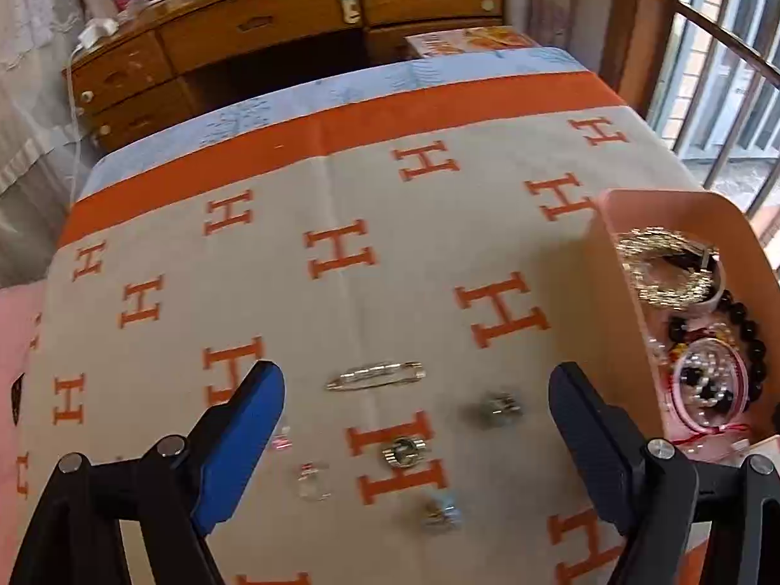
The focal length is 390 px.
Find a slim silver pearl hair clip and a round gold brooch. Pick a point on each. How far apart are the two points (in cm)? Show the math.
Slim silver pearl hair clip: at (374, 376), depth ≈ 21.7 cm
Round gold brooch: at (403, 452), depth ≈ 18.9 cm
Difference across the image ≈ 3.9 cm
Depth difference = 21.7 - 18.9 = 2.8 cm
Straight-line distance = sqrt(difference across the image^2 + depth difference^2) = sqrt(3.9^2 + 2.8^2) = 4.8 cm
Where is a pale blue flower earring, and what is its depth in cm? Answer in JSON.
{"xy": [441, 511], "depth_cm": 17.0}
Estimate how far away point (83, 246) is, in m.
0.306
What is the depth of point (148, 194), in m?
0.337
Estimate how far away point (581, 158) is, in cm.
30.9
